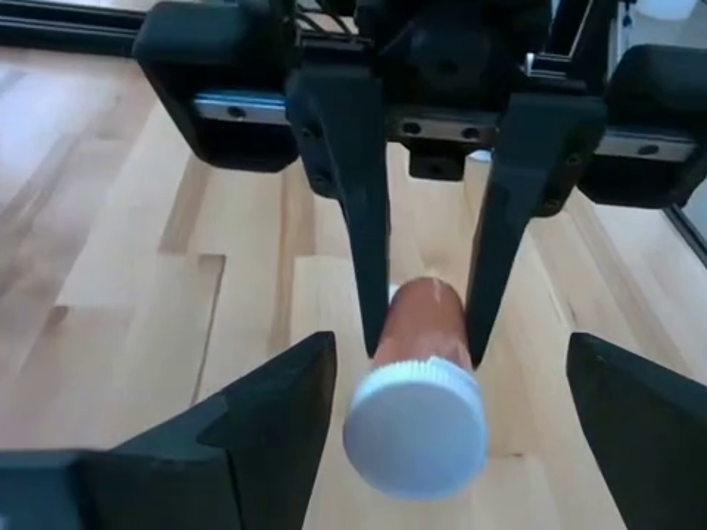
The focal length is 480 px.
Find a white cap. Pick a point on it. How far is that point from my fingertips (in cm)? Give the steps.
Where the fingertips would meet: pixel (455, 353), depth ≈ 11.0 cm
White cap: pixel (414, 424), depth ≈ 8.2 cm
Ahead = object depth − fingertip depth = 8.2 − 11.0 = -2.8 cm
Right of the fingertips ≈ -0.9 cm
Down from the fingertips ≈ 0.8 cm
Distance = √(ahead² + right² + down²) = √((-2.8)² + (-0.9)² + 0.8²) = 3.0 cm
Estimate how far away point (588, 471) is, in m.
0.245
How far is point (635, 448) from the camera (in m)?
0.080
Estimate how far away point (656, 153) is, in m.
0.159
